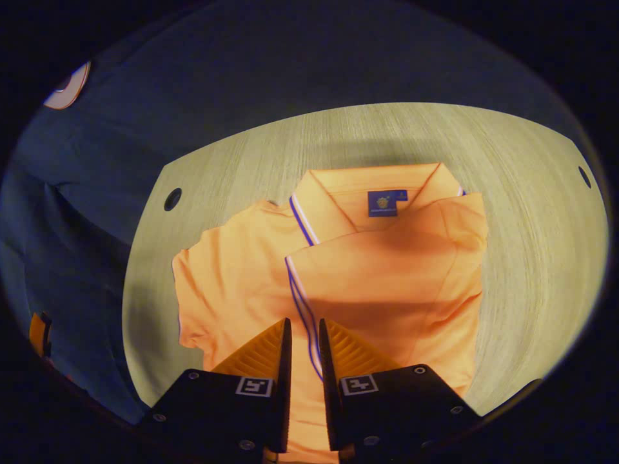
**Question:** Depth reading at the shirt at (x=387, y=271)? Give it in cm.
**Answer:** 15.4 centimeters

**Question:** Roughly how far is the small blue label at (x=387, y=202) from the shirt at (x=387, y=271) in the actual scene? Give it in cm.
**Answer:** 7.6 centimeters

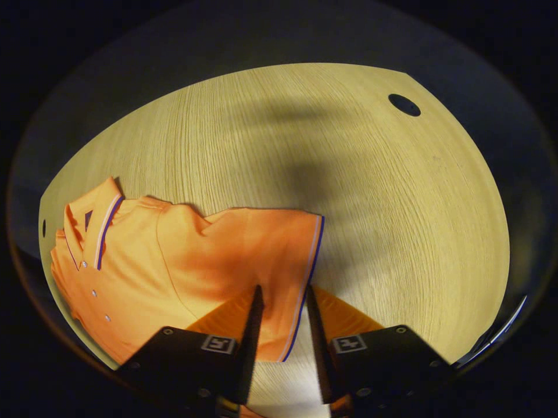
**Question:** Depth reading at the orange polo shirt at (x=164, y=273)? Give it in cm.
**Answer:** 13.8 centimeters

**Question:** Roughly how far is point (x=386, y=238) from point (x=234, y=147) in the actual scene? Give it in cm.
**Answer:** 17.3 centimeters

